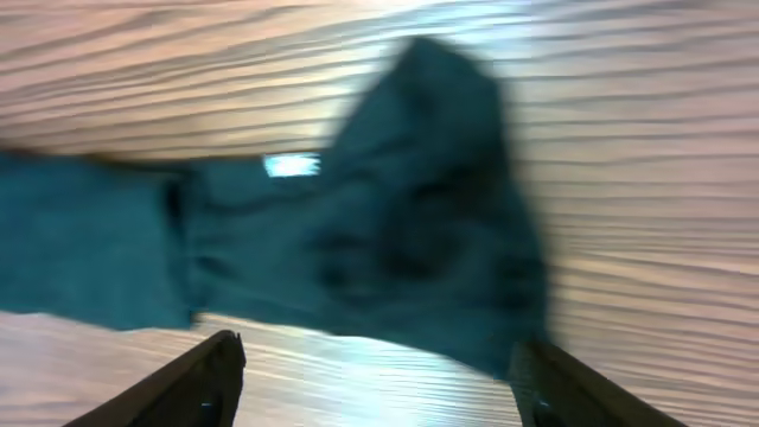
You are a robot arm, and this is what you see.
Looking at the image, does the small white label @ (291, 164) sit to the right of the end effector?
No.
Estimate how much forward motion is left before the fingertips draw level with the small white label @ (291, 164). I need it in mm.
About 137 mm.
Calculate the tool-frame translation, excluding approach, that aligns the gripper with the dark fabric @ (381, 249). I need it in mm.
It's 2 mm right and 38 mm down.
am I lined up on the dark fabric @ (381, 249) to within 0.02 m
No.
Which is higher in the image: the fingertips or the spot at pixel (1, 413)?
In the image, the fingertips appear higher than the spot at pixel (1, 413).
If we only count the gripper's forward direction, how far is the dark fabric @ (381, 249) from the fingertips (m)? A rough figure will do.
0.12 m ahead.
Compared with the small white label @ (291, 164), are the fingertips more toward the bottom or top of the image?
The fingertips are nearer the bottom of the image than the small white label @ (291, 164).
